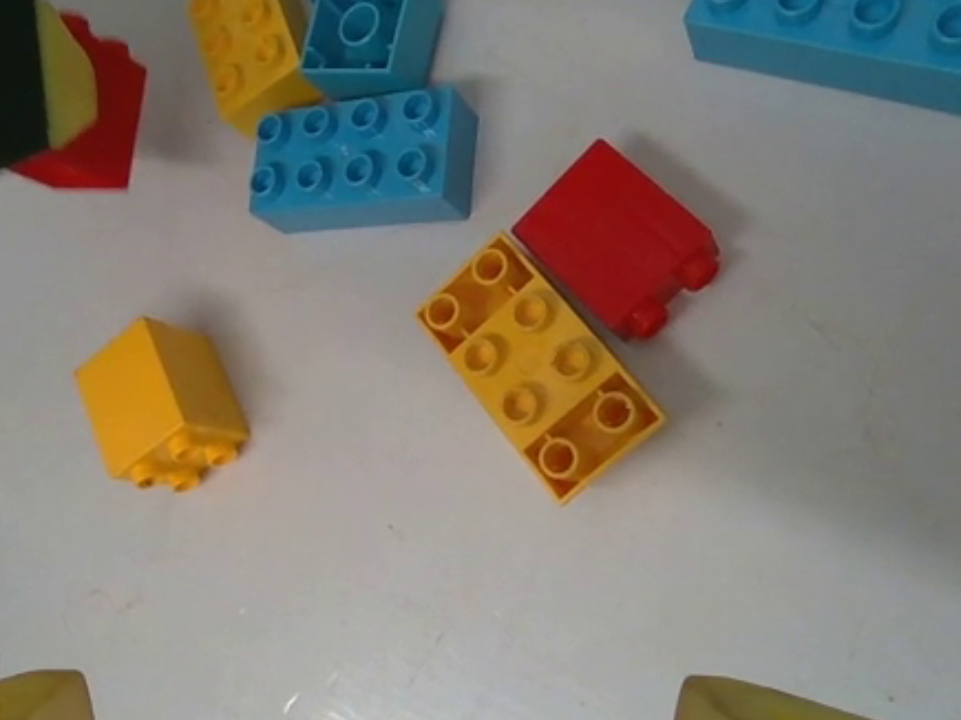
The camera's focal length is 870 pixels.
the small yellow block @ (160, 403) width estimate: 0.04m.
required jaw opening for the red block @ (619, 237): 0.04m.
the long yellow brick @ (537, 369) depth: 0.21m.
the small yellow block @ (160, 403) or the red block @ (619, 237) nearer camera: The red block.
